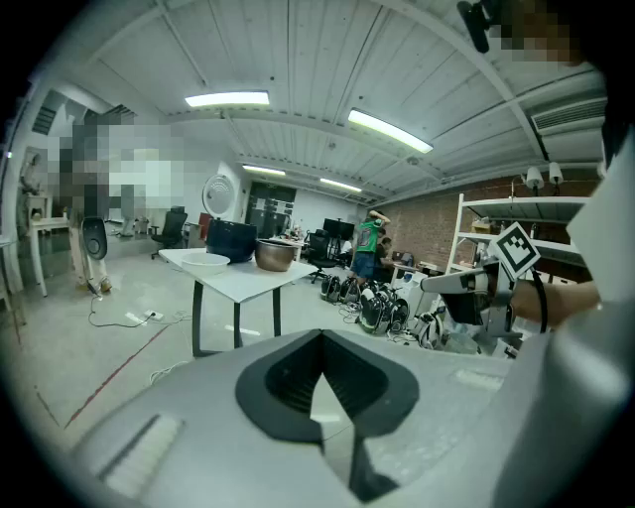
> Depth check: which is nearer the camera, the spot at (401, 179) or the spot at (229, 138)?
the spot at (229, 138)
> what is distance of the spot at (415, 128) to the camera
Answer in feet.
5.2 feet
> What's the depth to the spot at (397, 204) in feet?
13.2 feet
